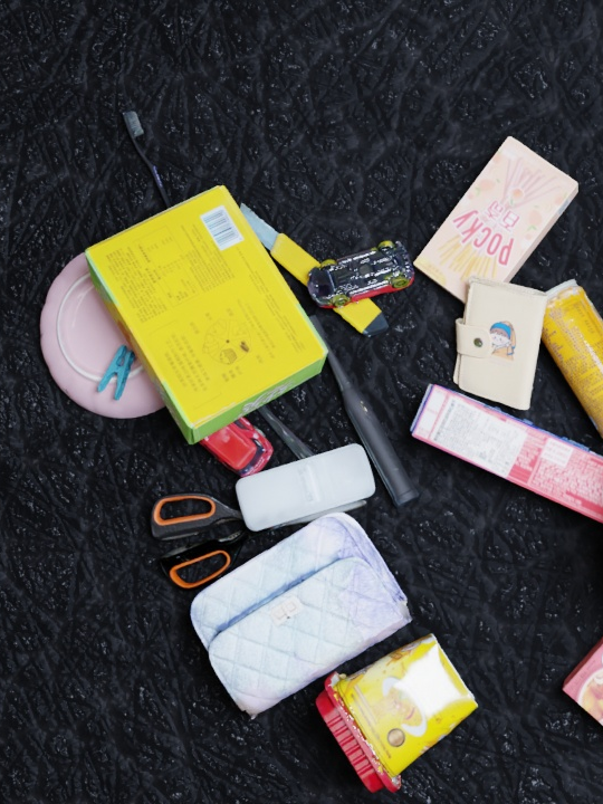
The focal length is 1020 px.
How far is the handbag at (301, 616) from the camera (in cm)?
100.1
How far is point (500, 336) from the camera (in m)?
0.962
